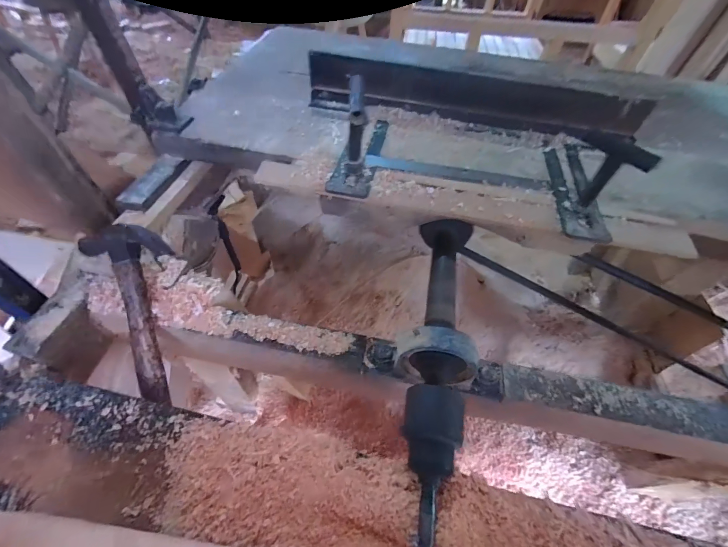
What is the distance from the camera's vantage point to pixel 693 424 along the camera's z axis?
38.6 cm

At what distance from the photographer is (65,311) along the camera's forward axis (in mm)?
420

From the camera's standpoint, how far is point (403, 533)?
299 millimetres

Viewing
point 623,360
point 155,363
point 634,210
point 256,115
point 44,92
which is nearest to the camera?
point 155,363

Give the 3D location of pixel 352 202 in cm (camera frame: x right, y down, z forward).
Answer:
(-1.7, -10.8, 48.9)

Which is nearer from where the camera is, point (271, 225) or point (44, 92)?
point (271, 225)

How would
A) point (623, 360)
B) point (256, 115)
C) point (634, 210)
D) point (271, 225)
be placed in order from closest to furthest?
point (634, 210) → point (256, 115) → point (271, 225) → point (623, 360)

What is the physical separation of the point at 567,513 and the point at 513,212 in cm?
36.0

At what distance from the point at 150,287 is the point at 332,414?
0.518 m

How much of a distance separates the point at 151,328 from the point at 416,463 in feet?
1.221

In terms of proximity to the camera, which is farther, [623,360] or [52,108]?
[52,108]

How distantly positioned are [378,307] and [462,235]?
0.420 metres

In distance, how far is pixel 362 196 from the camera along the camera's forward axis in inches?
18.25

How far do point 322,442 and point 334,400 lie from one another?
0.460m

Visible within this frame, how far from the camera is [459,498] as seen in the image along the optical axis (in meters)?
0.324

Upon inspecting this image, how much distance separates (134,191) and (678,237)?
2.702 ft

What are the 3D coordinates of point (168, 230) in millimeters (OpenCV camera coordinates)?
(-322, -71, 528)

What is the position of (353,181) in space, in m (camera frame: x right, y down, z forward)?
(-0.015, -0.137, 0.478)

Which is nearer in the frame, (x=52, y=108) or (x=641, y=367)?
(x=641, y=367)

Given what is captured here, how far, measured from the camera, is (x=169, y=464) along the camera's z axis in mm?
345

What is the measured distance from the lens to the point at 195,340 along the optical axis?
1.458 feet

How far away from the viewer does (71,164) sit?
1.488 feet

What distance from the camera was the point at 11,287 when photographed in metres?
0.402
